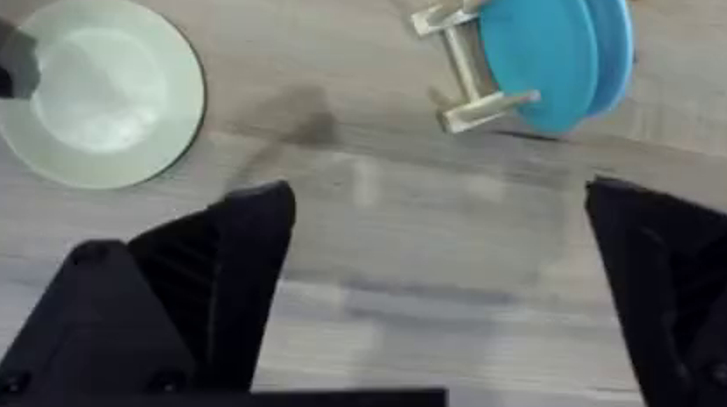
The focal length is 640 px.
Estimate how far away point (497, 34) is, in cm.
40.9
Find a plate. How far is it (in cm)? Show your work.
Pixel: (102, 90)
Opposite edges: (71, 187), (132, 2)
Size in pixels = √((132 - 71)² + (187 - 2)²) = 195 px
Real size ≈ 11.5 cm
Distance from the camera = focal length × real size / size in pixels = 640 × 11.5 / 195 = 37.7 cm
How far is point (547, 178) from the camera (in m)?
0.455
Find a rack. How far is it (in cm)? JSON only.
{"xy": [464, 65], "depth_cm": 43.1}
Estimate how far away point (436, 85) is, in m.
0.436
